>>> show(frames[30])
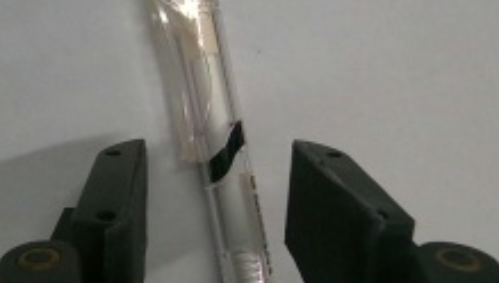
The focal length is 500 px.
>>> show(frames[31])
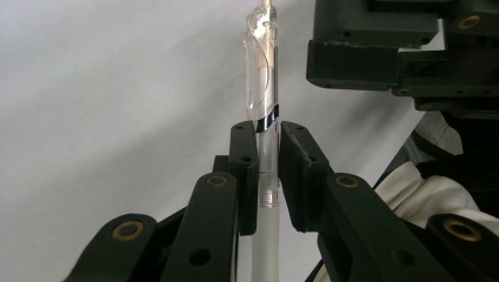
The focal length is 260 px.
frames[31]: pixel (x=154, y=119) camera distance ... 0.131 metres
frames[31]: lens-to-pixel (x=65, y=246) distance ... 0.110 metres
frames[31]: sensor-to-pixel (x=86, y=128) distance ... 0.118 metres
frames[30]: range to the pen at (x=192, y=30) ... 0.103 metres
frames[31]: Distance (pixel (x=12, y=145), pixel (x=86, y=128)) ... 0.027 metres
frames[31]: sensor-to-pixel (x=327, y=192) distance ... 0.072 metres
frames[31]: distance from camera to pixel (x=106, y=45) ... 0.125 metres
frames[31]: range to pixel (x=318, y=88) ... 0.182 metres
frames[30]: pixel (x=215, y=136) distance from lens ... 0.114 metres
